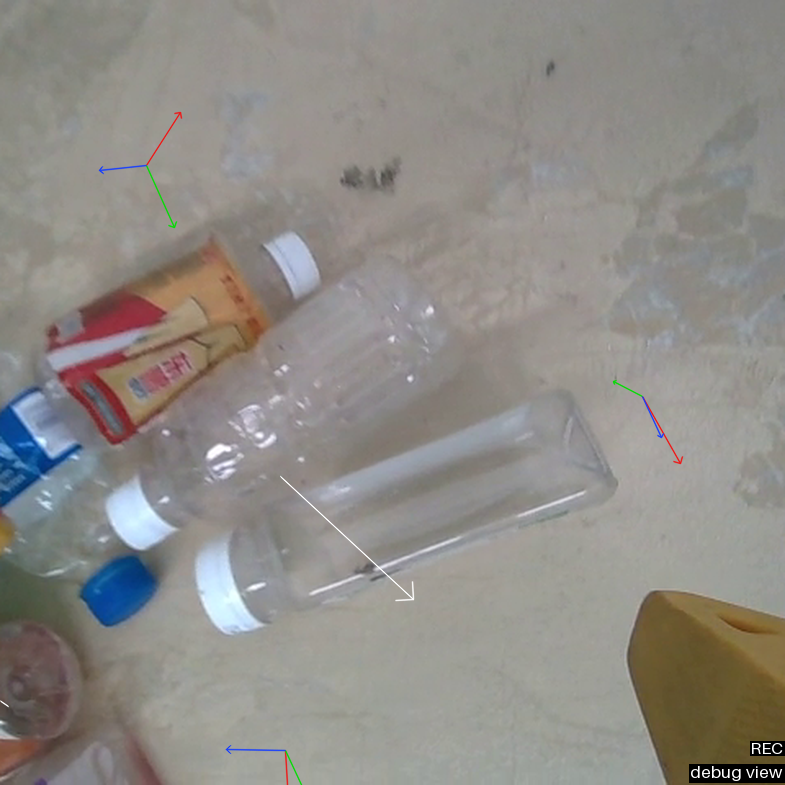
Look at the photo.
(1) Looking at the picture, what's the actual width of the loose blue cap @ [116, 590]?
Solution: I'd say 0.031 m.
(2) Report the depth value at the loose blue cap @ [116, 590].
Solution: About 0.287 m from the camera.
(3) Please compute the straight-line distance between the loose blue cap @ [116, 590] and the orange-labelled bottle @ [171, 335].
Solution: Somewhere around 0.117 m.
